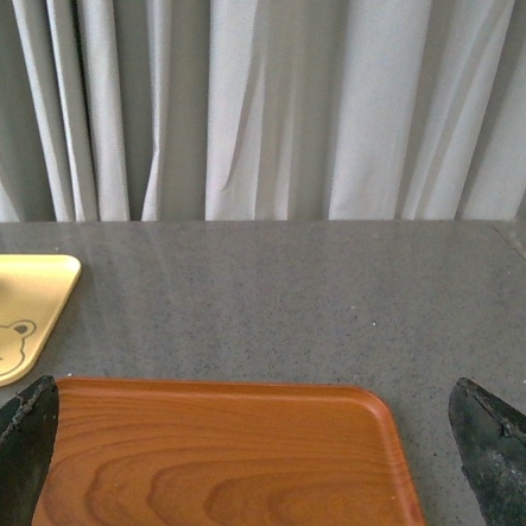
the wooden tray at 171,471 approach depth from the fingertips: 0.16 meters
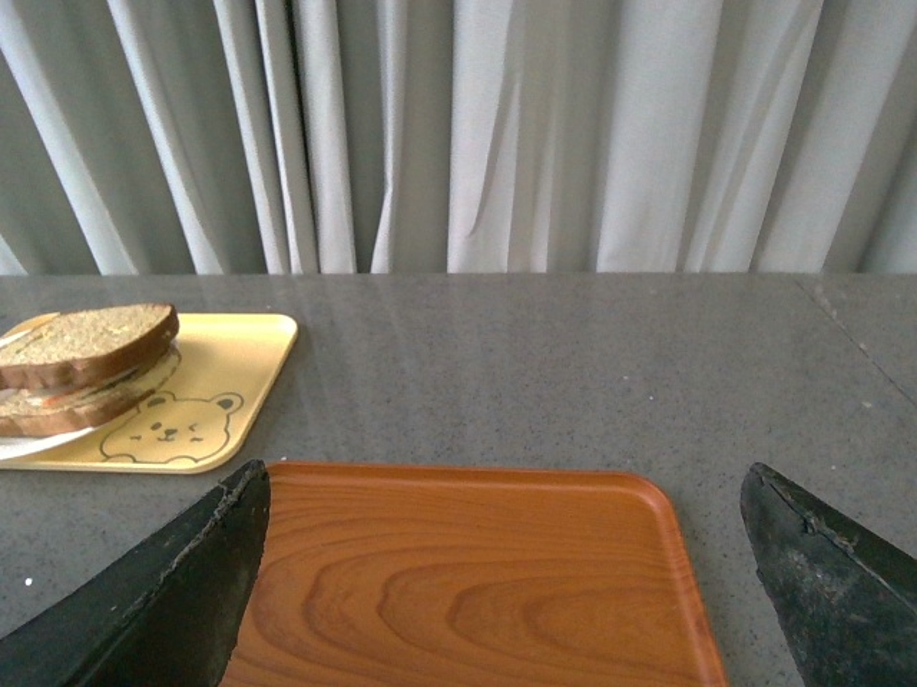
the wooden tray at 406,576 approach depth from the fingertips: 0.16 meters
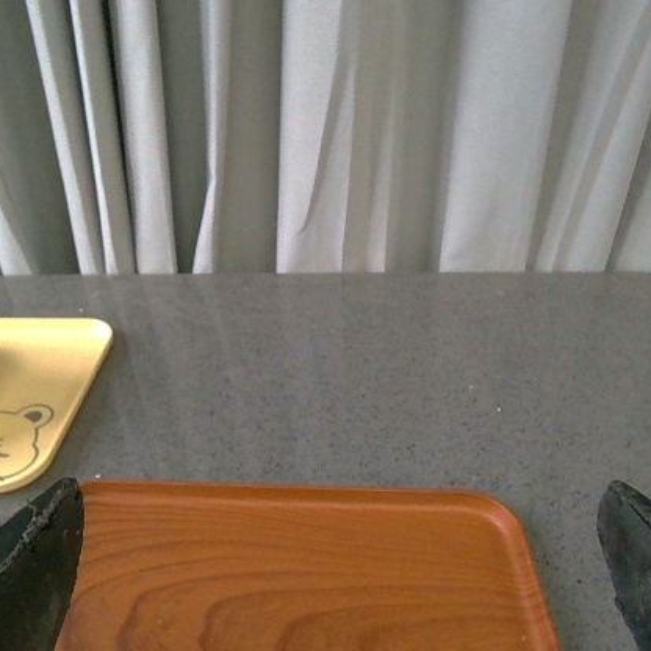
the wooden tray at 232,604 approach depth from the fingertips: 0.16 meters
